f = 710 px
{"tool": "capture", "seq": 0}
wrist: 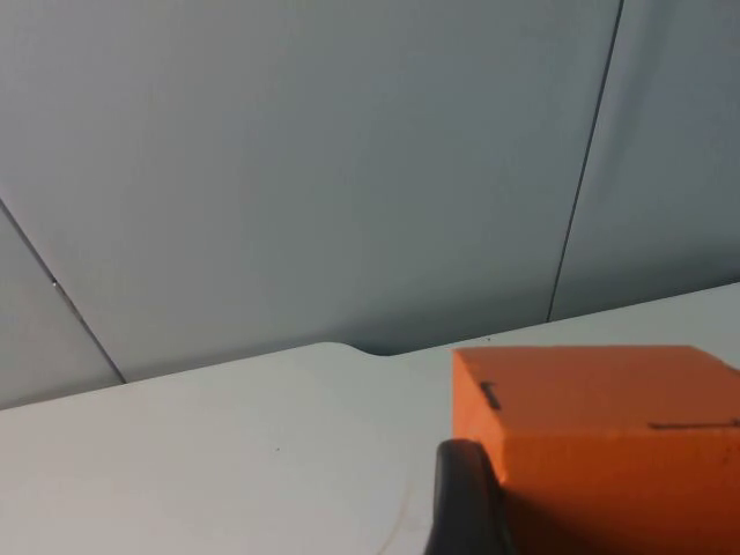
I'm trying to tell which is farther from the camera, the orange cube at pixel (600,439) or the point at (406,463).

the point at (406,463)

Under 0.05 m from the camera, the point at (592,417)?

no

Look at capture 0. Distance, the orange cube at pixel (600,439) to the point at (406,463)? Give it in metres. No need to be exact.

0.48 m

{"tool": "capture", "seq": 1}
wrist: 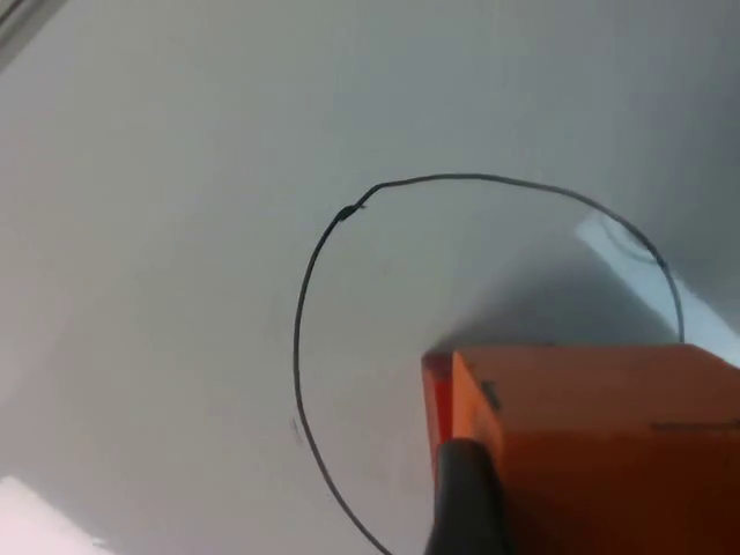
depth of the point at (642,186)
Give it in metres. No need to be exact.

0.25 m

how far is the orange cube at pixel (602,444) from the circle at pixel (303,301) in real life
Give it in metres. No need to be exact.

0.16 m

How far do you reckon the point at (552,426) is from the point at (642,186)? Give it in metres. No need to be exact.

0.17 m

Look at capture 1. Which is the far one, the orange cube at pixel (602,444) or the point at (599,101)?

the point at (599,101)

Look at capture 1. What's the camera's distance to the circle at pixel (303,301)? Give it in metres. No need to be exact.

0.25 m

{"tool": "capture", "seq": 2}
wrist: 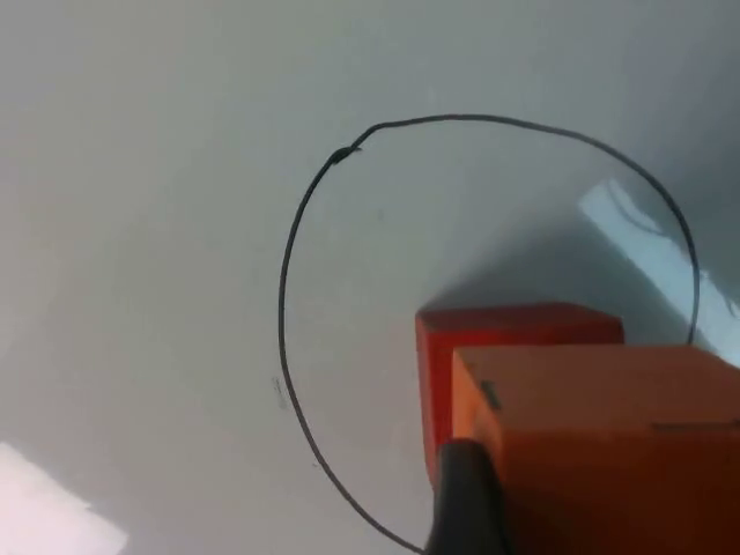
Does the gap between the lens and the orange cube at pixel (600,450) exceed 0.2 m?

no

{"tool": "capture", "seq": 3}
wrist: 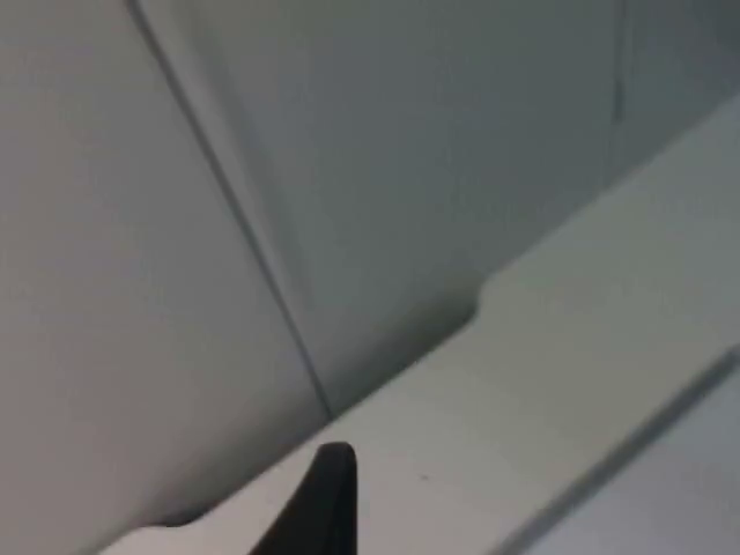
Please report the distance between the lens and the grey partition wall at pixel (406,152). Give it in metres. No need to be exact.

0.59 m

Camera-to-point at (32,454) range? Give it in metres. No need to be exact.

0.54 m

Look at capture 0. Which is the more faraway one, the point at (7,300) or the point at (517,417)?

the point at (7,300)

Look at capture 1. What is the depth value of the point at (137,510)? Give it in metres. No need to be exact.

0.26 m

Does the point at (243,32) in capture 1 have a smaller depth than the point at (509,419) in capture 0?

no

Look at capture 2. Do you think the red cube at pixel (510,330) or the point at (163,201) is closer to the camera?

the red cube at pixel (510,330)

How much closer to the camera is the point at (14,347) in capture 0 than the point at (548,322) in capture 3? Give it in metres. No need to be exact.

0.13 m

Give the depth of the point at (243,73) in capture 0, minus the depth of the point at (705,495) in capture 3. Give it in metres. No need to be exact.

-0.15 m

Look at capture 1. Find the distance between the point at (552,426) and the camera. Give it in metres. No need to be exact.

0.11 m

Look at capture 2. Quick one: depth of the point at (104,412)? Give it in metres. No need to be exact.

0.24 m

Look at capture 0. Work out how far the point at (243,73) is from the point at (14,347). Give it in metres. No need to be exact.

0.32 m

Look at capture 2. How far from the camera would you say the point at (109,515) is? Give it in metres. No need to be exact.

0.24 m

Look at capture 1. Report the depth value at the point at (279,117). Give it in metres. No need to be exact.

0.25 m

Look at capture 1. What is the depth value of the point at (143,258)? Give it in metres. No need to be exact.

0.25 m

